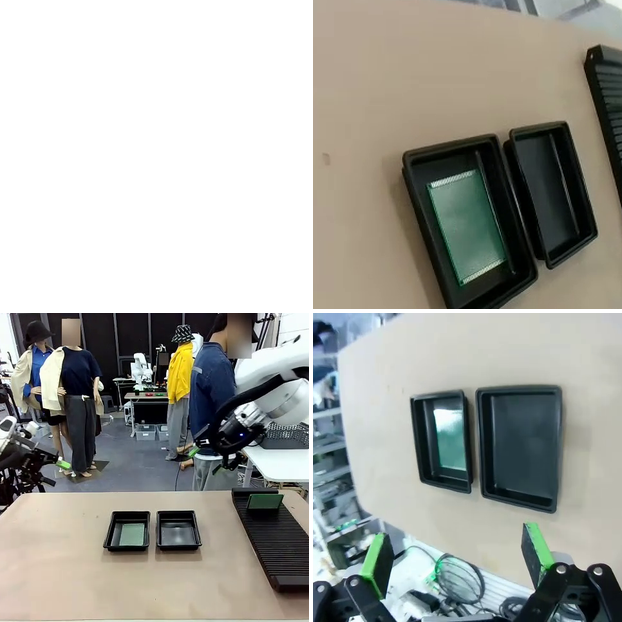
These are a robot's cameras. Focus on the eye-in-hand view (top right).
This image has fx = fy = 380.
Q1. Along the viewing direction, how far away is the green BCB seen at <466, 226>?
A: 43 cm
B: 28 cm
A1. A

